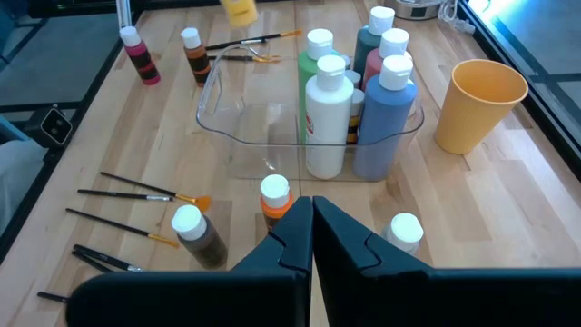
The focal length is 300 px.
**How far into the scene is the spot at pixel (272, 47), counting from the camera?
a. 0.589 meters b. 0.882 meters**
a.

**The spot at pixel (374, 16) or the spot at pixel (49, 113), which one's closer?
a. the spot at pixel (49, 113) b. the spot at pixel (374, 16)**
b.

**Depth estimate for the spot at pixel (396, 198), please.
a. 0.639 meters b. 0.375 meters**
b.

